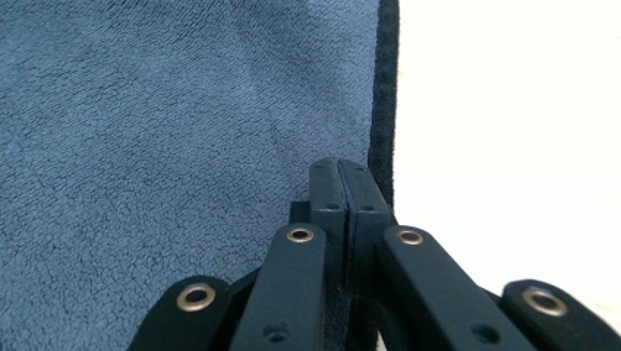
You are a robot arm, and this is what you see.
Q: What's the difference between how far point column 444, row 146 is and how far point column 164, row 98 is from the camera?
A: around 30 mm
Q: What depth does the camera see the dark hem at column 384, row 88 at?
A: around 133 mm
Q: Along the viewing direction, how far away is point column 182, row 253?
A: around 89 mm
